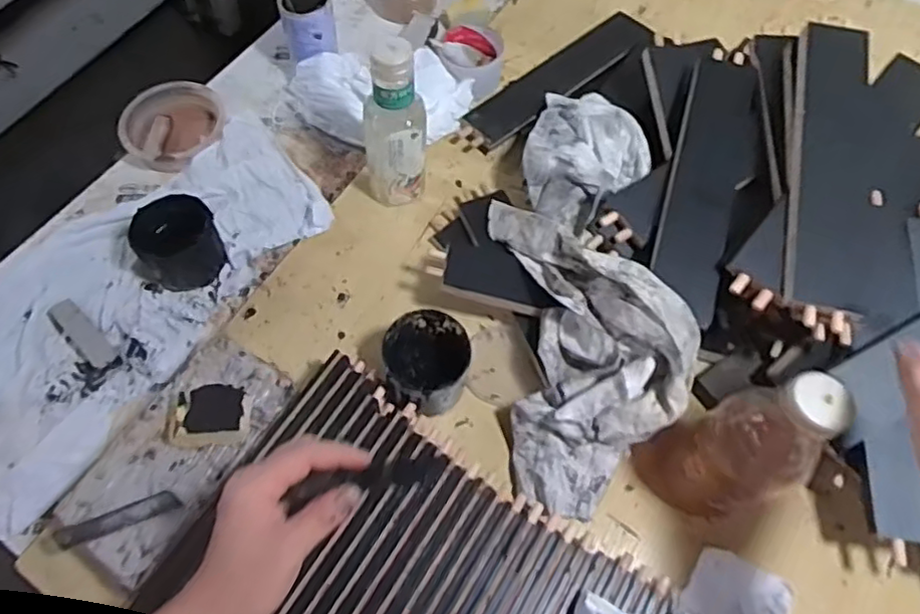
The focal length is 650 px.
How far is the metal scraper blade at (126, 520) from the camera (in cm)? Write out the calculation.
Edges: (54, 541), (178, 498)
True span ≈ 10.5 cm
Apparent span = √((178 − 54)² + (541 − 498)²) = 131 px
Depth = focal length × true span / apparent span = 650 × 10.5 / 131 = 52.1 cm
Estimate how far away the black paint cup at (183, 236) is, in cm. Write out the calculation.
Edges: (127, 241), (223, 241)
True span ≈ 10.3 cm
Apparent span = 223 − 127 = 96 px
Depth = focal length × true span / apparent span = 650 × 10.3 / 96 = 69.7 cm
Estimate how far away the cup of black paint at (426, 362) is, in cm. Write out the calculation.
Edges: (426, 308), (426, 416)
True span ≈ 10.1 cm
Apparent span = 416 − 308 = 108 px
Depth = focal length × true span / apparent span = 650 × 10.1 / 108 = 60.8 cm
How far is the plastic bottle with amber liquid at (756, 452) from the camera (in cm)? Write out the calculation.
Edges: (653, 493), (853, 399)
True span ≈ 16.9 cm
Apparent span = √((853 − 653)² + (493 − 399)²) = 221 px
Depth = focal length × true span / apparent span = 650 × 16.9 / 221 = 49.7 cm
